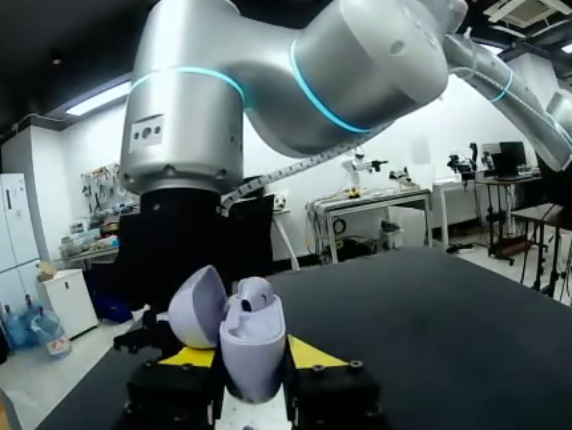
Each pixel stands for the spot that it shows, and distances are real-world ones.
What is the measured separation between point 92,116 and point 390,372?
161.46 inches

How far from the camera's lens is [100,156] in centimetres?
297.7

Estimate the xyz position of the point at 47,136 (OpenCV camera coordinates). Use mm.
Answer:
(-3141, -1136, 2642)

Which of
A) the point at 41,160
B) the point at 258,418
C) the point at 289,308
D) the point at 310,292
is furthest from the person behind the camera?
the point at 41,160

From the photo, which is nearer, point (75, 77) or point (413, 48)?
point (413, 48)

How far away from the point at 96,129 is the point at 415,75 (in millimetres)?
3937

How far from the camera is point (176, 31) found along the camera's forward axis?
17.4 cm

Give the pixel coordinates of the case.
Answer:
[249,334]

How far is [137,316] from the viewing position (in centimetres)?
219.8

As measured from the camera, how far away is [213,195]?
19.2 cm

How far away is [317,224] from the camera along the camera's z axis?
2703 millimetres

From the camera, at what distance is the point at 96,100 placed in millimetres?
2500

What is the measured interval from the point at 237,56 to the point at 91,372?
45.1 centimetres

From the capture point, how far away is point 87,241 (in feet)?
8.615

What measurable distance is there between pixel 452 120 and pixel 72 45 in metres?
4.794

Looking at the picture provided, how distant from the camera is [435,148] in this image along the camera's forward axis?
9.955 ft

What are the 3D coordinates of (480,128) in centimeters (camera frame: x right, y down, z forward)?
(269.7, -121.4, 304.7)

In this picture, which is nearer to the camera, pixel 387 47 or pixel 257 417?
pixel 387 47
